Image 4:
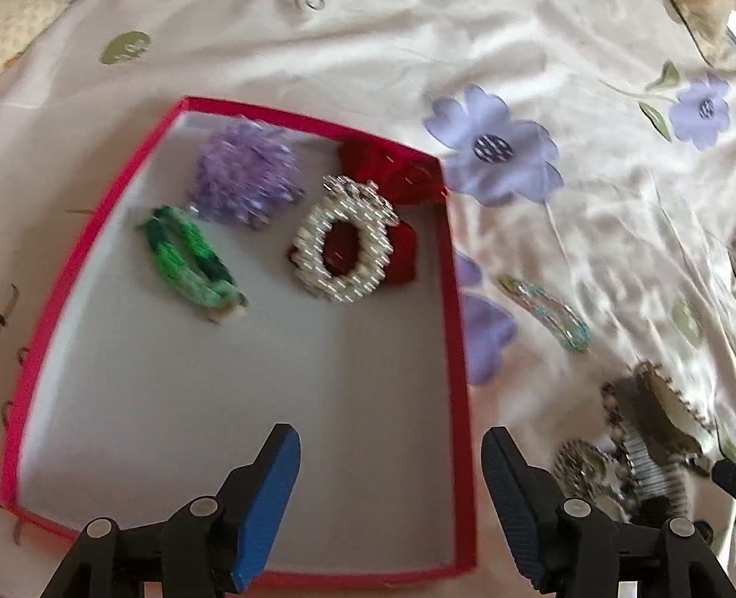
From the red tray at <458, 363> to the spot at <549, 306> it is 12.3 cm.
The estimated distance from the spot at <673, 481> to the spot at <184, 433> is 34.3 cm.
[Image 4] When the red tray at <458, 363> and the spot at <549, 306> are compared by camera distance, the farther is the spot at <549, 306>.
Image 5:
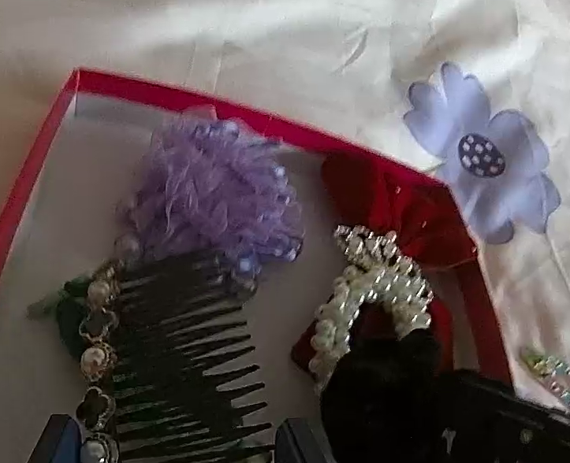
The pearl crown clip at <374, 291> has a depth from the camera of 19.2 cm.
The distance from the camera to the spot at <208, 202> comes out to 18.0 cm.
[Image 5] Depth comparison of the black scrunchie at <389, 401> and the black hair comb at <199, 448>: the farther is the black scrunchie.
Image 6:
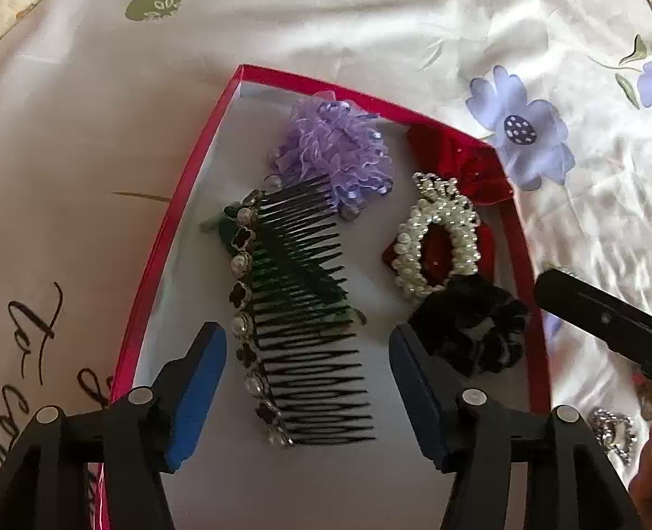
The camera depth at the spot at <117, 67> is 19.5 cm.
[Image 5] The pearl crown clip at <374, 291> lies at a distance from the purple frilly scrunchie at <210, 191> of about 7.5 cm.
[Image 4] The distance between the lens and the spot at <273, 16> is 31.4 cm.
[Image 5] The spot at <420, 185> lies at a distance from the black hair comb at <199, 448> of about 19.7 cm.
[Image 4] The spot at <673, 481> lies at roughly 20.6 cm from the camera.
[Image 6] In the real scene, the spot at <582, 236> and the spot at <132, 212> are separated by 37.7 cm, point to point.
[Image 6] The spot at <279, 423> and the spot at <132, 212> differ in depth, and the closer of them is the spot at <279, 423>.
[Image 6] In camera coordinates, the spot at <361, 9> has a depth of 26.6 cm.
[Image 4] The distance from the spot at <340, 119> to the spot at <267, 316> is 19.1 cm.
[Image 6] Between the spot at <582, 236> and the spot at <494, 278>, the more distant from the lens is the spot at <582, 236>.
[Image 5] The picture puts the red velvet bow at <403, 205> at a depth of 24.8 cm.
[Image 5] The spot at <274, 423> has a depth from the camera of 16.0 cm.
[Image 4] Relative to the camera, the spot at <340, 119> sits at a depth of 29.7 cm.
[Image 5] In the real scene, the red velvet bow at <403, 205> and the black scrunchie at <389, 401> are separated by 12.2 cm, point to point.
